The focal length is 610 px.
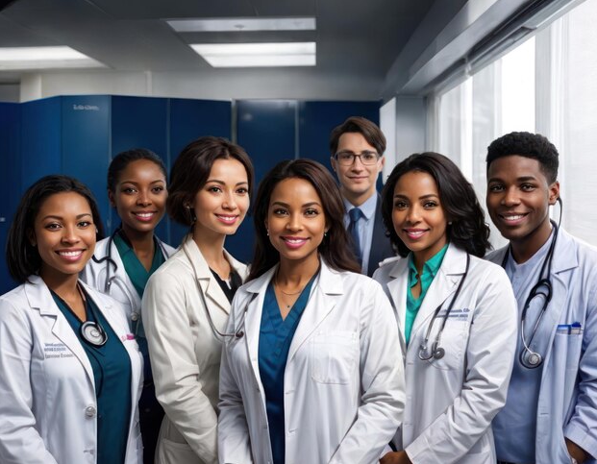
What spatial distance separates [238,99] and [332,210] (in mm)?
6072

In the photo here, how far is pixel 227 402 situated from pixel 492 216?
3.62 ft

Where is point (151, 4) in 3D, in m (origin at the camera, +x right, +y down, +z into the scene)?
(-1.23, -1.91, 5.12)

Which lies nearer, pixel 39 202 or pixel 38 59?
pixel 39 202

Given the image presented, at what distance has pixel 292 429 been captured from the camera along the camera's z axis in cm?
176

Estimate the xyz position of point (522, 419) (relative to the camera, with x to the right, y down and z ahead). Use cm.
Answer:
(72, 60, 196)

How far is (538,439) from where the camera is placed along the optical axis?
1.89 meters

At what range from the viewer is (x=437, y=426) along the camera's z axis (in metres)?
1.83

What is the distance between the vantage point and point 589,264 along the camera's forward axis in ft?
6.39

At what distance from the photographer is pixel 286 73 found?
8024 millimetres

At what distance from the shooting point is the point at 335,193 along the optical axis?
6.34 ft

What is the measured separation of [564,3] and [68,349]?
2609mm

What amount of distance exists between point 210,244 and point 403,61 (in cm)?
413

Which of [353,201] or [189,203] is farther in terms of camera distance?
[353,201]

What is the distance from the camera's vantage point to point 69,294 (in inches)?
81.1

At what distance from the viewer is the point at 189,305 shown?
6.58 feet

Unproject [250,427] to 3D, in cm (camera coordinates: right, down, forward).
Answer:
(-14, 58, 183)

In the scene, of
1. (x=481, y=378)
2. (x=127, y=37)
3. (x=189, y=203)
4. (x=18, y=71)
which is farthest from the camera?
(x=18, y=71)

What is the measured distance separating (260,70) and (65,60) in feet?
7.80

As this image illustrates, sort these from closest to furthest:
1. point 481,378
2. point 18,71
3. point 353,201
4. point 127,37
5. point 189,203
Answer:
point 481,378 → point 189,203 → point 353,201 → point 127,37 → point 18,71

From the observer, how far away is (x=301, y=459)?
5.78 feet

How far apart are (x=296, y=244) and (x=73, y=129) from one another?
533 centimetres

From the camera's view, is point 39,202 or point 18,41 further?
point 18,41
